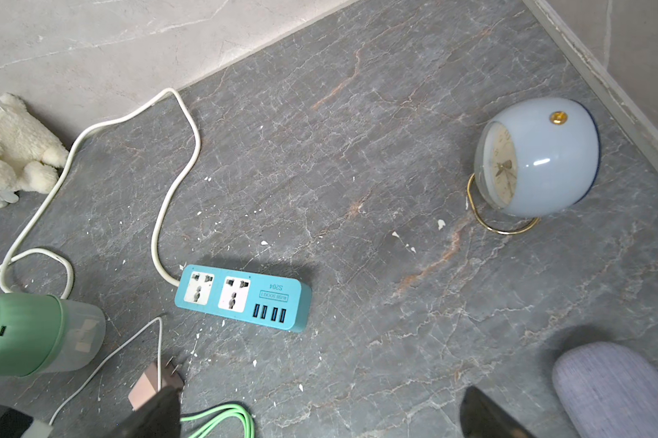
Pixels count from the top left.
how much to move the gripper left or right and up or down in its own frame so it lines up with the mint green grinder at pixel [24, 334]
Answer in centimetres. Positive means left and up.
[32.2, -13.4]

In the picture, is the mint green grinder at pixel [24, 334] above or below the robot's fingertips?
above

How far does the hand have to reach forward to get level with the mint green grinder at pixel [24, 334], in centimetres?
16.3

